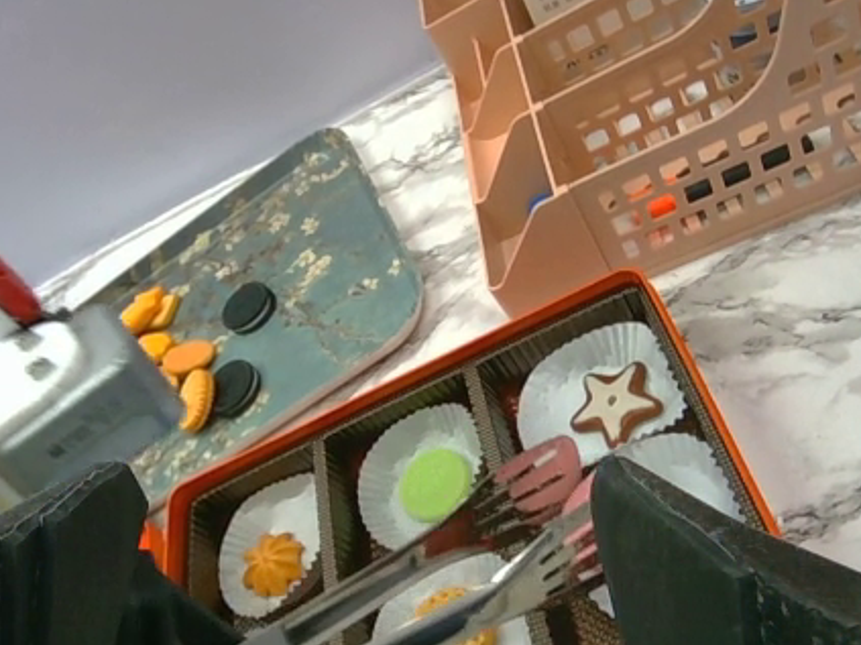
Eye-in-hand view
Query: If the image gets a direction arrow showing which way the gripper must move to reach the star at (613, 405), does it point left or right?
a) left
b) right
Result: b)
Query: After exchanging the two side halves of this picture, would the right half contain the star at (613, 405)?
a) no
b) yes
Result: a)
